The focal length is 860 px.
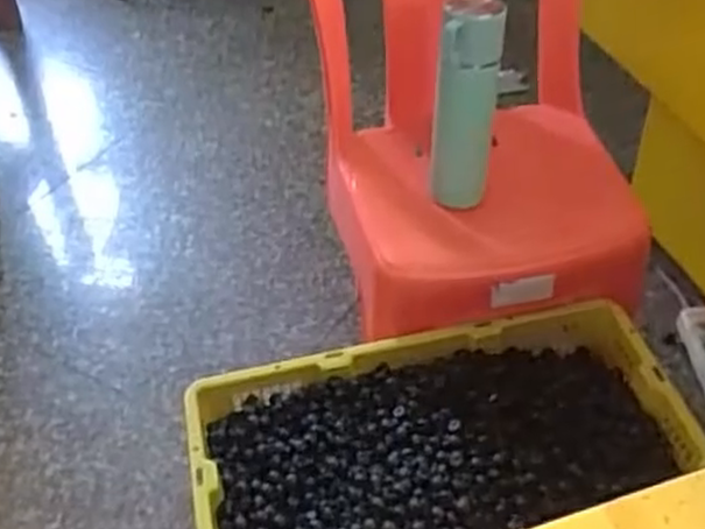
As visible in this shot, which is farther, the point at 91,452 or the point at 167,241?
the point at 167,241

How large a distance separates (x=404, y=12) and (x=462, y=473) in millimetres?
629

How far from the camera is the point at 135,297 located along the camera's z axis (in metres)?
1.333

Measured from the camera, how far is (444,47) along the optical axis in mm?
865

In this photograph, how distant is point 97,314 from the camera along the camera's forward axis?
130.7 cm

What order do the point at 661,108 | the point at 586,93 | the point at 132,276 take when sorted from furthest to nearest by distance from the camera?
1. the point at 586,93
2. the point at 132,276
3. the point at 661,108

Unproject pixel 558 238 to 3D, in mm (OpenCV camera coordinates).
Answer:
(215, -27, 893)

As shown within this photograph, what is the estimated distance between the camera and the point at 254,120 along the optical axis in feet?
5.270

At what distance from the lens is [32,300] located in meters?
1.332

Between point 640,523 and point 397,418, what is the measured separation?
17.53 inches

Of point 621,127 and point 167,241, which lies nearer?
point 167,241

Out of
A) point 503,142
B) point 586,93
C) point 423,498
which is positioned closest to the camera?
point 423,498

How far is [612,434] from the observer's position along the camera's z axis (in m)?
0.837

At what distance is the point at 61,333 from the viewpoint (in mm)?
1277

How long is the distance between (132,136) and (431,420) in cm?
99.4

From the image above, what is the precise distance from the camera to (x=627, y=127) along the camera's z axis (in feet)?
5.244

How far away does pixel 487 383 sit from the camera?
89.6 centimetres

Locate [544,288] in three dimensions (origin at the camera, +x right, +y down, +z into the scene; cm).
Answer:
(20.4, 2.5, 91.1)

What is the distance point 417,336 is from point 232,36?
1.167 m

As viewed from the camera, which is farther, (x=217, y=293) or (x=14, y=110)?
(x=14, y=110)

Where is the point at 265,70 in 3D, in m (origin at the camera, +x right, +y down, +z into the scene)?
(-0.174, -0.387, 1.712)

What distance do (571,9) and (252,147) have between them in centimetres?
65.0

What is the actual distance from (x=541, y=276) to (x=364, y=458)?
26.0cm
